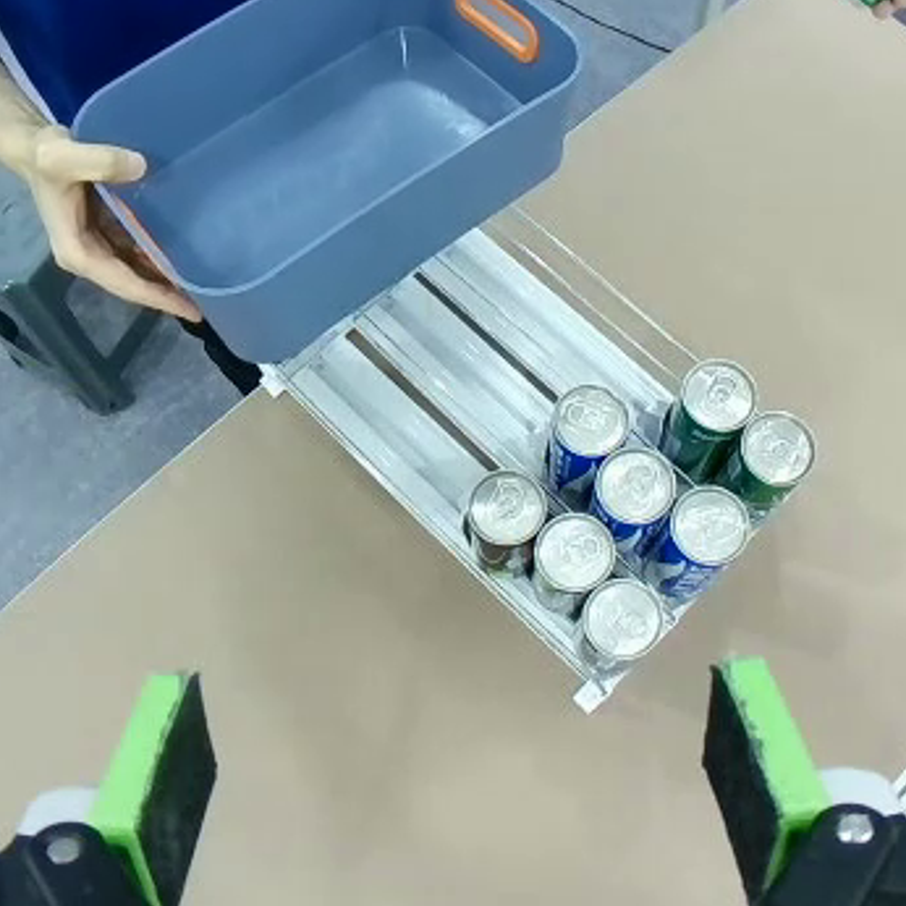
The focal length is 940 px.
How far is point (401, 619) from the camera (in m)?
0.710
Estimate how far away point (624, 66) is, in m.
2.056
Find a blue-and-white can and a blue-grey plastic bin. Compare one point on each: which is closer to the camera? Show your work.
Blue-and-white can: pixel (708, 532), depth ≈ 57.9 cm
Blue-grey plastic bin: pixel (378, 106), depth ≈ 65.4 cm
Comparison: 57.9 < 65.4
Answer: blue-and-white can
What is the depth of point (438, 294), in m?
0.805
